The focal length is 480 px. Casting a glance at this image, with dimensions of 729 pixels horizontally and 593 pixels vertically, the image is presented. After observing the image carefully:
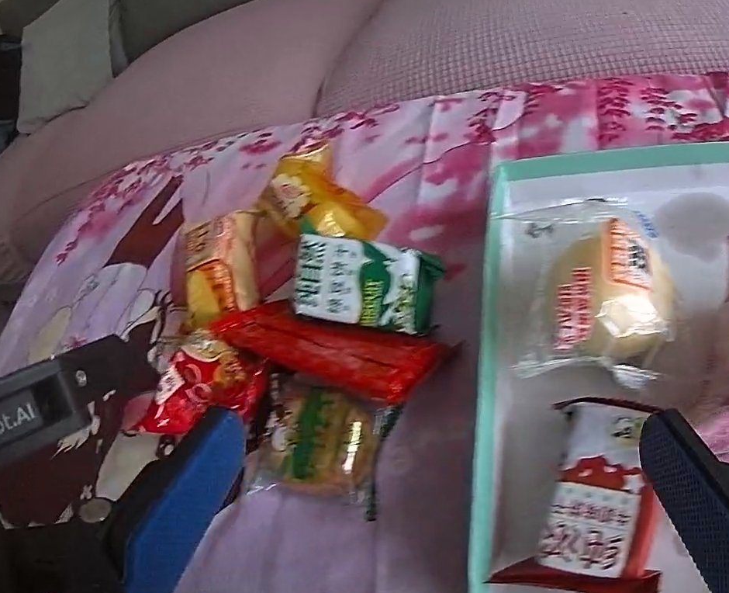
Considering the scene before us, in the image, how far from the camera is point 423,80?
1.369ft

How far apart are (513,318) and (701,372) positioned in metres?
0.088

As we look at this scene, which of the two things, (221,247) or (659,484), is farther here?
(221,247)

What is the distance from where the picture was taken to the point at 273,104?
524mm

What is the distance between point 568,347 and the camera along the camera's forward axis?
15.7cm

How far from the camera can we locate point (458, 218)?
280 mm

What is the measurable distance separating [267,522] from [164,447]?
9.2 cm

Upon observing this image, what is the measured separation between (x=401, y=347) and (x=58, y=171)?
0.824 meters

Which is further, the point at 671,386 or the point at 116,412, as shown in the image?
the point at 116,412

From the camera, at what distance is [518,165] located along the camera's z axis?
0.246 metres

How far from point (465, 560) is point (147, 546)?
0.467 ft

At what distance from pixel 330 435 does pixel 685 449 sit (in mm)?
156

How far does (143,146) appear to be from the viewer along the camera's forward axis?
0.592m

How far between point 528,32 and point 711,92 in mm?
185

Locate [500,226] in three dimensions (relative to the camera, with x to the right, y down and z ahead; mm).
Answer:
(69, -36, 233)

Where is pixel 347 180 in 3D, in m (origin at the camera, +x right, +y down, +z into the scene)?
(-0.013, -0.084, 0.341)

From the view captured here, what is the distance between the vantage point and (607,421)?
155 mm

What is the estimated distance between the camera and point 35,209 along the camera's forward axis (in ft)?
2.416

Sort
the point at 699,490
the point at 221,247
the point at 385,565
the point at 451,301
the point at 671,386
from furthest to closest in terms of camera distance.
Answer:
the point at 221,247
the point at 451,301
the point at 385,565
the point at 671,386
the point at 699,490

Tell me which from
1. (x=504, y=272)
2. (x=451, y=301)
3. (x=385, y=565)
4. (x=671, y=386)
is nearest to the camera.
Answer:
(x=671, y=386)

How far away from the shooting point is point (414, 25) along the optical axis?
46.4cm

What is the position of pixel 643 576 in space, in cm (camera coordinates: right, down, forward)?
(8.9, 9.8, 12.1)

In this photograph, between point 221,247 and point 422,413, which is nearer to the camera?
point 422,413
